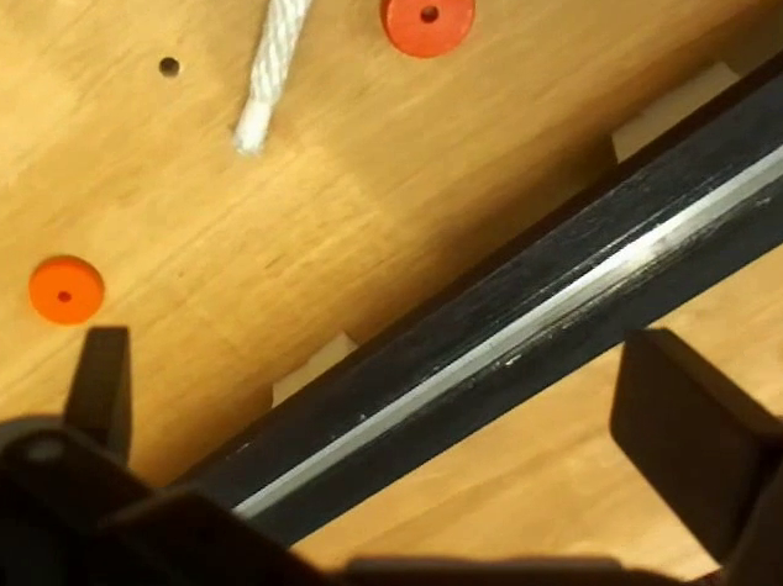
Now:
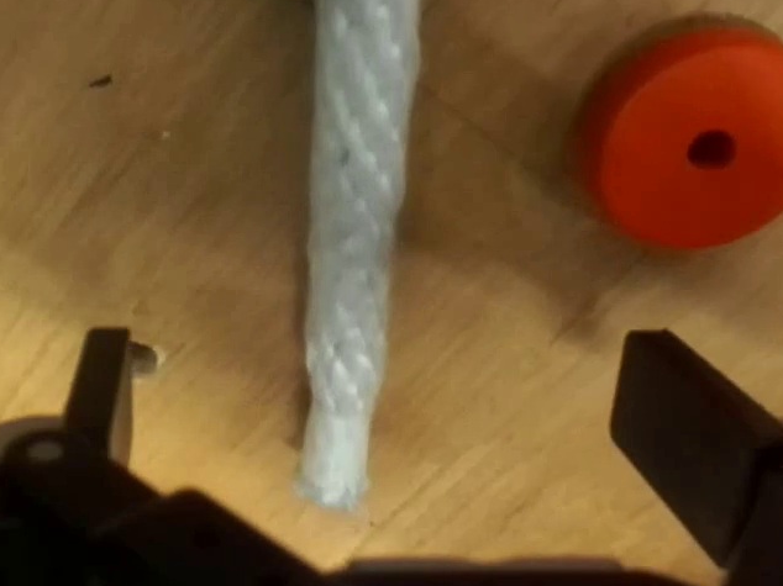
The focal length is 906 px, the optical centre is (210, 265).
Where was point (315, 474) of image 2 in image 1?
[242, 133]
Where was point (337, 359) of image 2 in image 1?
[265, 75]
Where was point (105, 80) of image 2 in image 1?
out of view
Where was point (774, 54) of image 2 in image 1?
out of view
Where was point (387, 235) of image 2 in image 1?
[299, 23]
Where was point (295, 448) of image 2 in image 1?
[232, 132]
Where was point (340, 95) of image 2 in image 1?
out of view
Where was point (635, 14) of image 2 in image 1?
out of view
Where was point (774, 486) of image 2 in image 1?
on the gripper
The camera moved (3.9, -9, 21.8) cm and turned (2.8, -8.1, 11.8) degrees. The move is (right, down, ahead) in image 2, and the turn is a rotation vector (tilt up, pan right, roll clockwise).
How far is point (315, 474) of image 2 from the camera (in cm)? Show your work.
In image 1: (242, 133)
Lens distortion: small
Without the rotation = (242, 133) rotated by (-2.8, 8.1, -11.8) degrees = (347, 159)
Parallax in y = 159 − 474 = -315 px
Pixels from centre = 159 − 265 = -106 px
Depth = (focal length × move down − pixels from centre × move ahead) / parallax = (906 × (-9) − (-106) × 21.8) / (-315) = (-8154 − (-2310.8)) / (-315) = -5843.2 / (-315) = 18.5 cm
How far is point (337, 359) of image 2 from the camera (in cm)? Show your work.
In image 1: (265, 75)
Lens distortion: small
Without the rotation = (265, 75) rotated by (-2.8, 8.1, -11.8) degrees = (357, 97)
Parallax in y = 97 − 359 = -262 px
Pixels from centre = 97 − 265 = -168 px
Depth = (focal length × move down − pixels from centre × move ahead) / parallax = (906 × (-9) − (-168) × 21.8) / (-262) = (-8154 − (-3662.4)) / (-262) = -4491.6 / (-262) = 17.1 cm
